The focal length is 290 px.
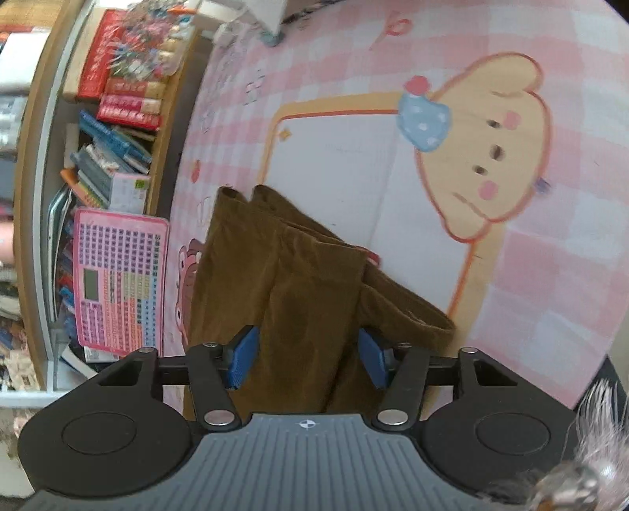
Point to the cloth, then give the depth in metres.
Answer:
(532, 275), 0.102 metres

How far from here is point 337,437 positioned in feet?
0.17

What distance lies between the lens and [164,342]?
0.54m

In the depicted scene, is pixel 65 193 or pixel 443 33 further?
pixel 65 193

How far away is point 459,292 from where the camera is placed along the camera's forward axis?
12.9 centimetres

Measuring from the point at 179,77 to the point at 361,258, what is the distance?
524 millimetres

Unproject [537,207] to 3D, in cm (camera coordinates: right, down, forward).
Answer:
(9.7, -2.1, 10.0)

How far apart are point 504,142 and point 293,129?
0.17 m

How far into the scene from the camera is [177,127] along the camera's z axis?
0.50 m

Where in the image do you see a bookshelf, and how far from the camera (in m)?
(110, 129), 0.444 m

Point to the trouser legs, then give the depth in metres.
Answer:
(284, 291), 0.200 metres

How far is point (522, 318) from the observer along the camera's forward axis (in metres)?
0.10

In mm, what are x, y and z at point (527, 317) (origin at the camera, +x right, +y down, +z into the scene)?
(93, 26, 102)

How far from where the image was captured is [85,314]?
1.586ft

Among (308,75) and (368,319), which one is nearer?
(368,319)

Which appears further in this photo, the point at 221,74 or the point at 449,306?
the point at 221,74

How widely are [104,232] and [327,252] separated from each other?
0.51 meters

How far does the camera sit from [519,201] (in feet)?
0.35

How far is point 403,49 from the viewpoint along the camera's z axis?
14.9 cm

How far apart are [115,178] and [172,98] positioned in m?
0.19
